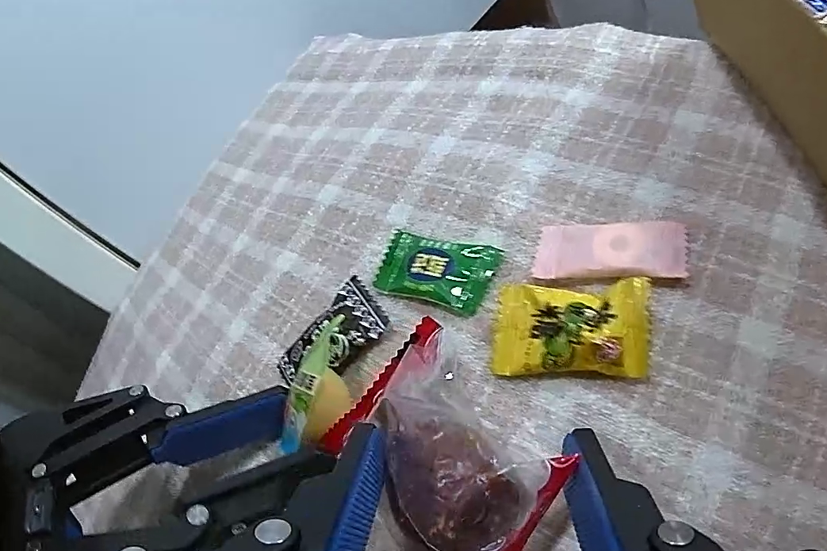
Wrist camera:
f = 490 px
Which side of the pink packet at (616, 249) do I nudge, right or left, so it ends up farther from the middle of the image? Left.
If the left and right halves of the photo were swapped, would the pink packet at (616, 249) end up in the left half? Yes.
